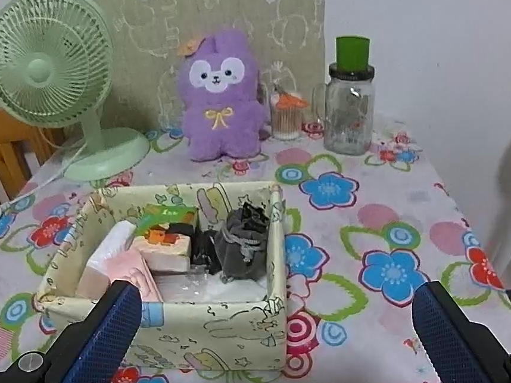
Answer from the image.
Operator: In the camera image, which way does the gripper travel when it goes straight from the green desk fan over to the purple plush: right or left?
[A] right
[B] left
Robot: A
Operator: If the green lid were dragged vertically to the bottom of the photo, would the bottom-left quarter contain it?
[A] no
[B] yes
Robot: A
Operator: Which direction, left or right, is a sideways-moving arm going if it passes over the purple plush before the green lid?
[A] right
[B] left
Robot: A
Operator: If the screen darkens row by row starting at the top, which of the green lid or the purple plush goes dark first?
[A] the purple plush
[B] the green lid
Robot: B
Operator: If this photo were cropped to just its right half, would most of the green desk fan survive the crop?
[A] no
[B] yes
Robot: A
